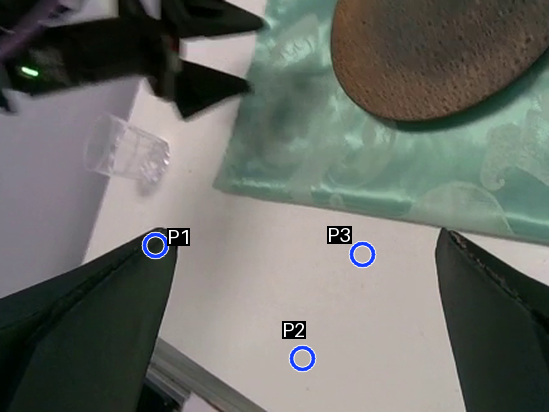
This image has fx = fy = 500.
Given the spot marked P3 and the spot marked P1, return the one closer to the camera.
The spot marked P1
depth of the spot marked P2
Roughly 17.3 inches
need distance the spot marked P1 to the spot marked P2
Roughly 13.1 inches
